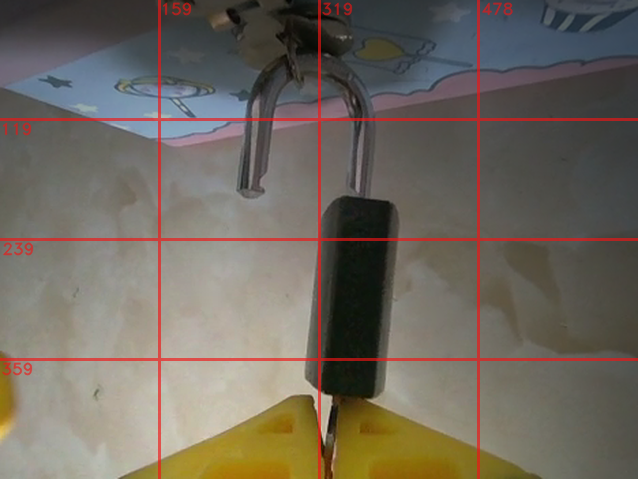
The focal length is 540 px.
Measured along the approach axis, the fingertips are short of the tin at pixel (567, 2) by 1.1 inches.
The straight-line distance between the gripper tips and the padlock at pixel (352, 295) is 1.1 inches.
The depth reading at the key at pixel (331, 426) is 3.3 inches.
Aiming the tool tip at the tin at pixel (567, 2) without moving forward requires 1.6 inches right and 2.7 inches up.
